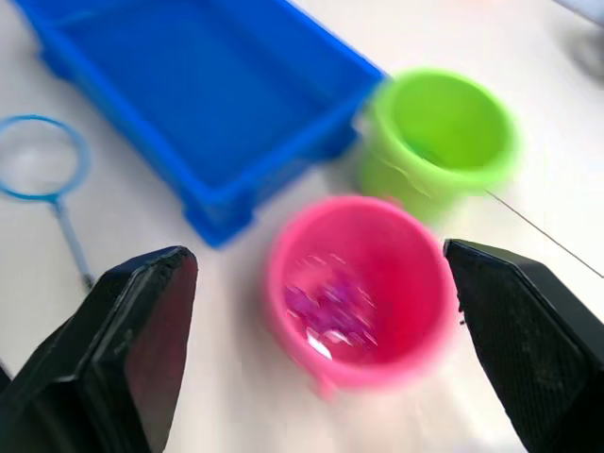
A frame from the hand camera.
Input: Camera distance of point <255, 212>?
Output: Around 0.286 m.
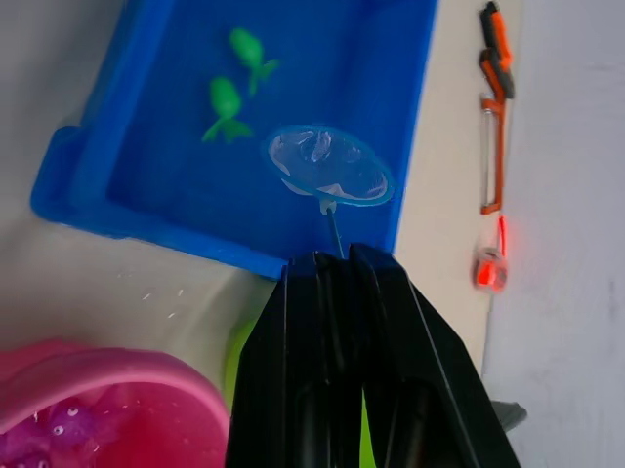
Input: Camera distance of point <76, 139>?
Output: Around 0.172 m.
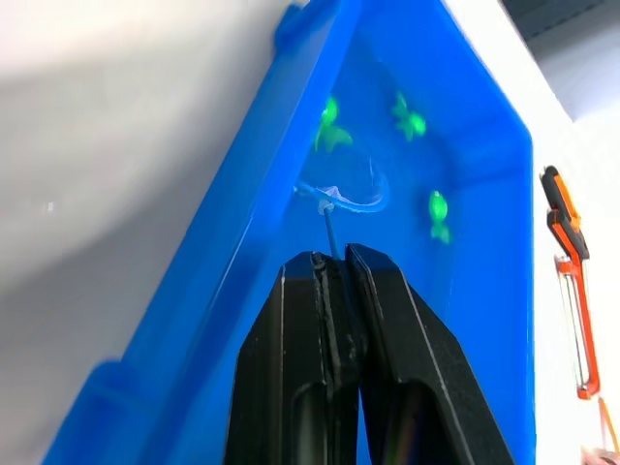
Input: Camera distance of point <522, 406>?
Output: Around 0.194 m.
